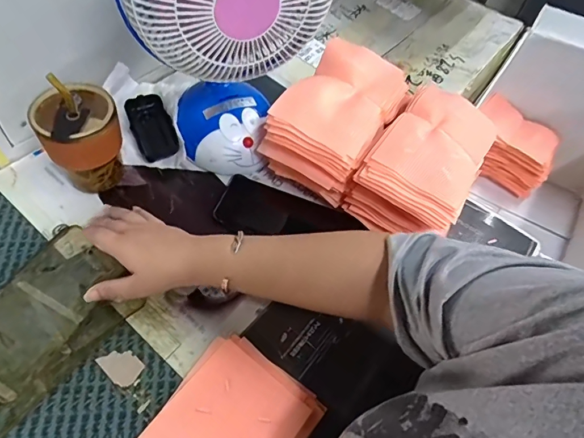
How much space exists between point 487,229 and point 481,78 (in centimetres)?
39.8

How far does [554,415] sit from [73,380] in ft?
1.276

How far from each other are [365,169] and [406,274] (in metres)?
0.157

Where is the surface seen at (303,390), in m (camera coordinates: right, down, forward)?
(0.011, 0.171, 0.412)

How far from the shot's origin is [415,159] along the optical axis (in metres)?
0.467

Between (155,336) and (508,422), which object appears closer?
(508,422)

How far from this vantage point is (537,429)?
0.716 feet

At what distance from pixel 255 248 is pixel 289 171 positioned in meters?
0.156

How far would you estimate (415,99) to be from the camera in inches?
21.33

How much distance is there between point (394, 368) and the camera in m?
0.438

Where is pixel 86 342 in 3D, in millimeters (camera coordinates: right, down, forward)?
(-207, 125, 407)

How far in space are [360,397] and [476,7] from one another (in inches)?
35.86

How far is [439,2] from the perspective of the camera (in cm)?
104.2

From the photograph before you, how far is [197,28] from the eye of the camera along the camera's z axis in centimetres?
37.7

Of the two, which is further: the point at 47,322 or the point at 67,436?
the point at 47,322

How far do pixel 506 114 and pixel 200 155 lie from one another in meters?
0.861

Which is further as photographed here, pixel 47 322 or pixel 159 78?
pixel 159 78

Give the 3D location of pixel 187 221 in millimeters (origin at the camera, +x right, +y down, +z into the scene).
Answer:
(-135, 3, 526)

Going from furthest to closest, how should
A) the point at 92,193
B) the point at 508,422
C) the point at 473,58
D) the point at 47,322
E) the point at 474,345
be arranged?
1. the point at 473,58
2. the point at 92,193
3. the point at 47,322
4. the point at 474,345
5. the point at 508,422

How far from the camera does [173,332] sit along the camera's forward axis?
0.429 m

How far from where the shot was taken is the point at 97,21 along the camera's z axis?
21.09 inches

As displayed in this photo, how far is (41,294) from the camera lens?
42.5 cm

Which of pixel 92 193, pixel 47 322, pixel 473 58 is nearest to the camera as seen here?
pixel 47 322
